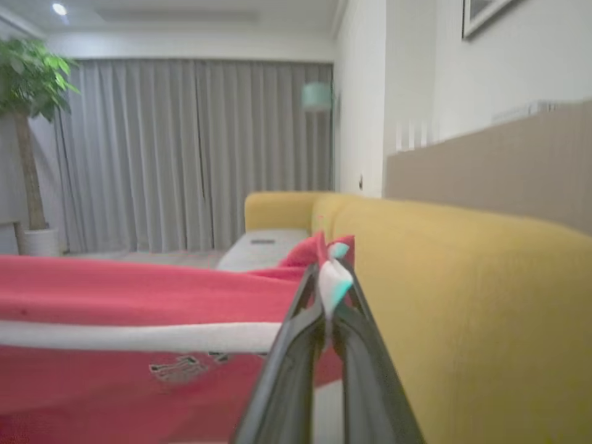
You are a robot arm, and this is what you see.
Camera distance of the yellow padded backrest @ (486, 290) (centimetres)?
Approx. 37.5 cm
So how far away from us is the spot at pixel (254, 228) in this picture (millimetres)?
Approx. 2813 mm
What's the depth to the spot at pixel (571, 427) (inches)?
Approx. 15.0 in
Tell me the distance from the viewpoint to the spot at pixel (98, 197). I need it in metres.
Approx. 3.531 m
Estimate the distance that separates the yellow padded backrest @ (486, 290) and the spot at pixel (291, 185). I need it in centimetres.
Approx. 330.3 cm
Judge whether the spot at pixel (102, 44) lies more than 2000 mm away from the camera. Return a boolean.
True
